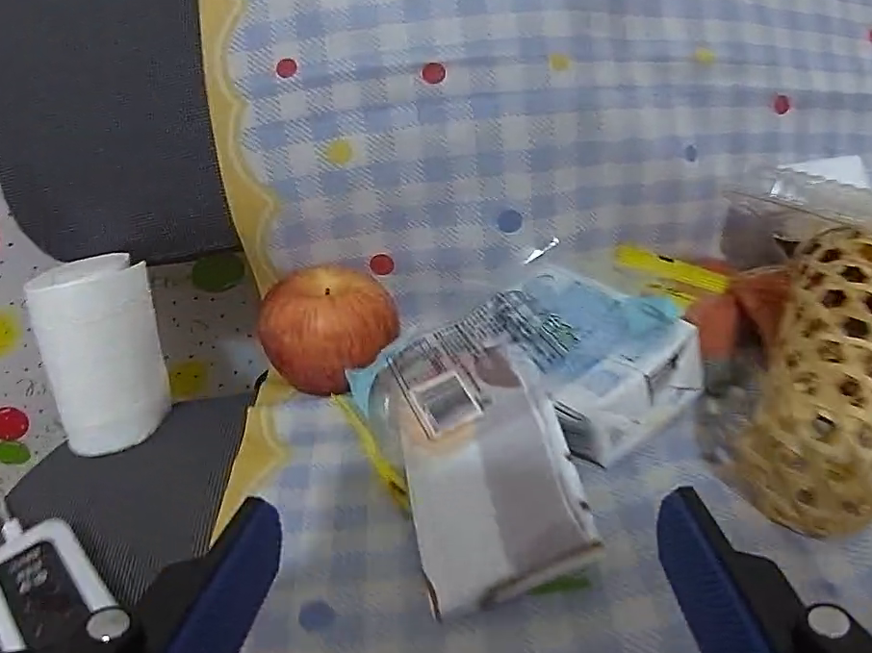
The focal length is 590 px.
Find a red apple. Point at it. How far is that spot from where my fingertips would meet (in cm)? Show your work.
Where the fingertips would meet: pixel (466, 509), depth ≈ 13.1 cm
Red apple: pixel (327, 318), depth ≈ 31.5 cm
Forward = object depth − fingertip depth = 31.5 − 13.1 = 18.4 cm
Right of the fingertips ≈ -7.5 cm
Down from the fingertips ≈ -5.4 cm
Straight-line distance = √(forward² + right² + down²) = √(18.4² + (-7.5)² + (-5.4)²) = 20.6 cm
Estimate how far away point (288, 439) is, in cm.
30.8
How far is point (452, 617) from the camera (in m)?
0.205
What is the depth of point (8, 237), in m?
0.379
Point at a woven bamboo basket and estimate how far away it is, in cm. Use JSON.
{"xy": [831, 432], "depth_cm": 17.1}
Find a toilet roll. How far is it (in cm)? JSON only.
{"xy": [92, 310], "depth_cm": 27.0}
